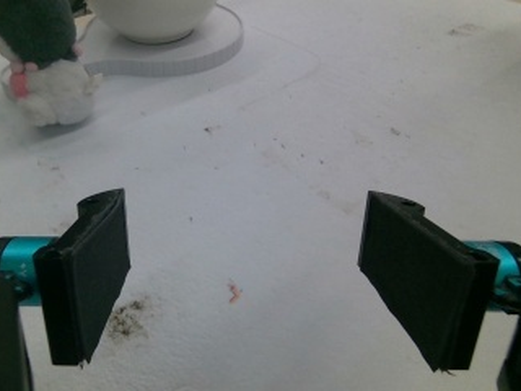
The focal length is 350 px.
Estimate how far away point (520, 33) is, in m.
0.394
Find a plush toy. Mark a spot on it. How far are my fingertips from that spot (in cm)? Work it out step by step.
Where the fingertips would meet: at (240, 218), depth ≈ 11.4 cm
Plush toy: at (28, 25), depth ≈ 22.6 cm
Forward = object depth - fingertip depth = 22.6 - 11.4 = 11.2 cm
Right of the fingertips ≈ -12.7 cm
Down from the fingertips ≈ -11.7 cm
Straight-line distance = √(forward² + right² + down²) = √(11.2² + (-12.7)² + (-11.7)²) = 20.6 cm
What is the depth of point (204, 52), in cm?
33.2
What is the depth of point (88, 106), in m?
0.268
